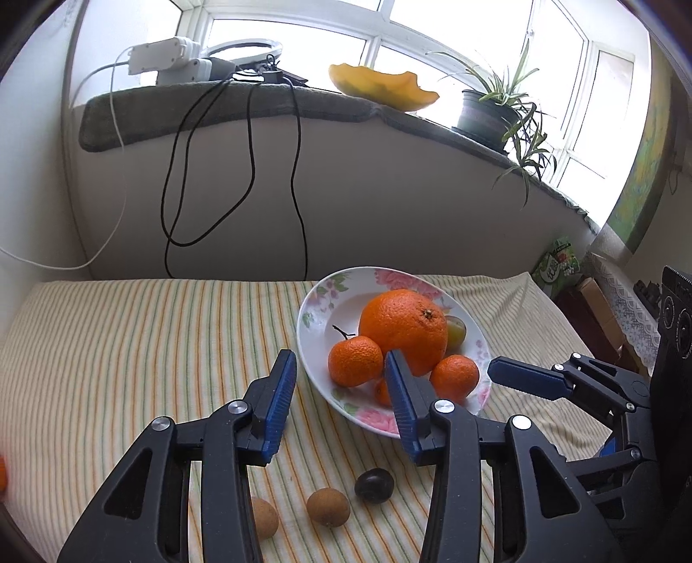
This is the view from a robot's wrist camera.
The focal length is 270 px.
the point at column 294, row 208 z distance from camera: 37.9 centimeters
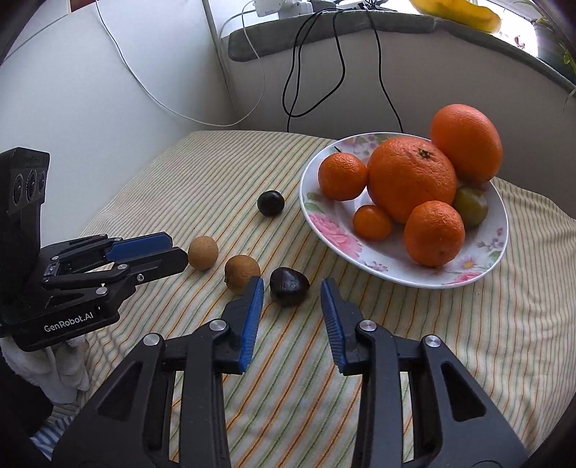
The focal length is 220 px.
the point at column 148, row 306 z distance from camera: 15.2 centimeters
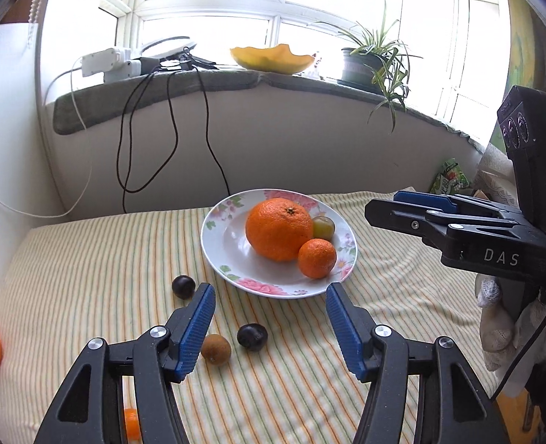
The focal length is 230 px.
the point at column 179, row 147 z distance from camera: 39.1 centimeters
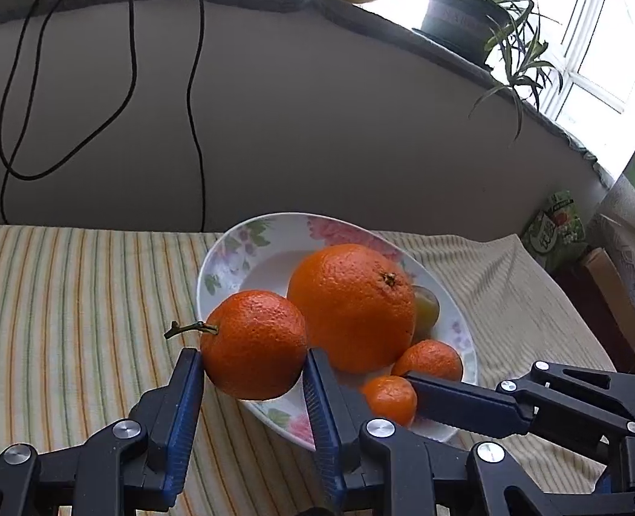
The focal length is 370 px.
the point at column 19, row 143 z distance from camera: 23.1 centimeters
